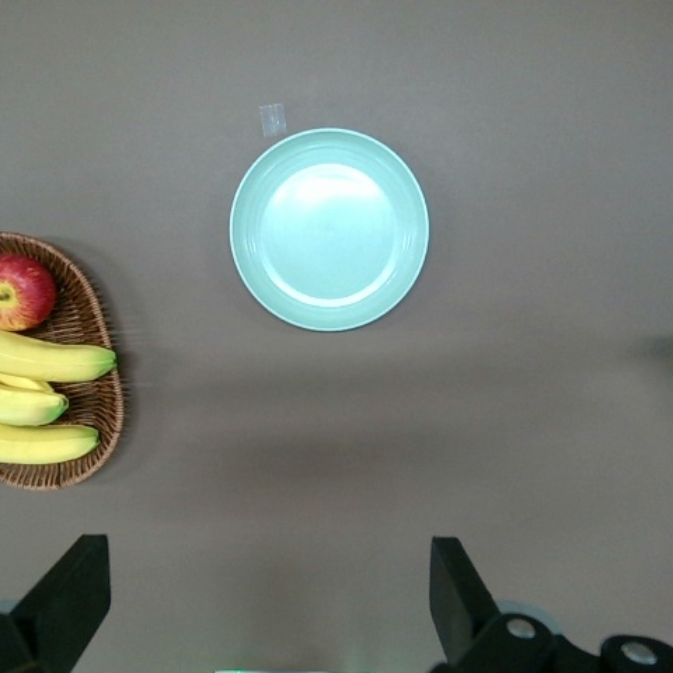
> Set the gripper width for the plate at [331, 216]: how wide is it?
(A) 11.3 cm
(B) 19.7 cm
(B) 19.7 cm
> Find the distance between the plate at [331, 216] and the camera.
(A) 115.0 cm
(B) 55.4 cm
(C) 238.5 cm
(B) 55.4 cm
